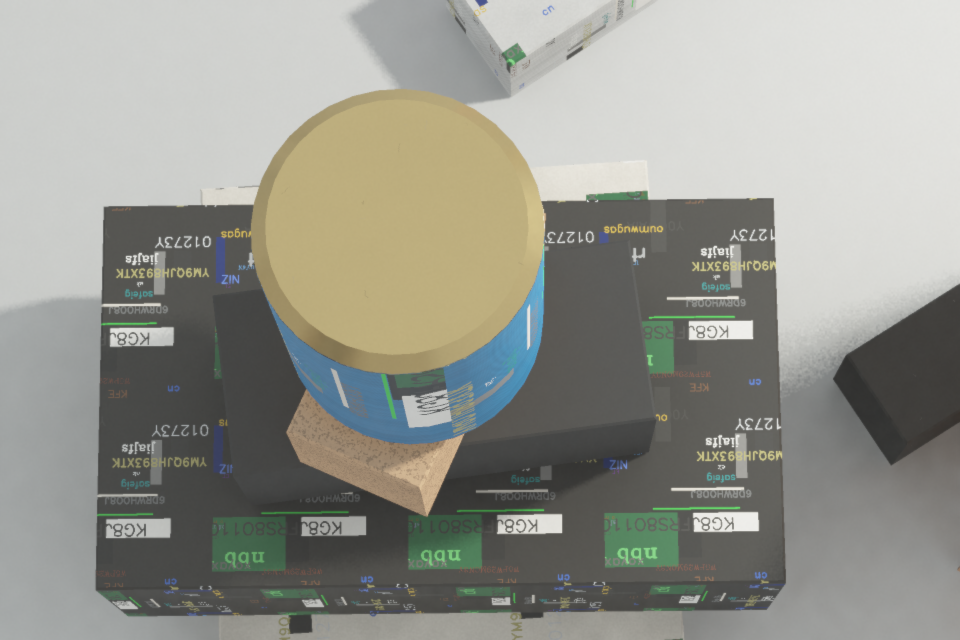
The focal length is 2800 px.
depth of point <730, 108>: 41.1 in.
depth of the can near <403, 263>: 27.5 in.
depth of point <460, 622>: 38.5 in.
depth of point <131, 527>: 35.8 in.
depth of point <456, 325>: 27.3 in.
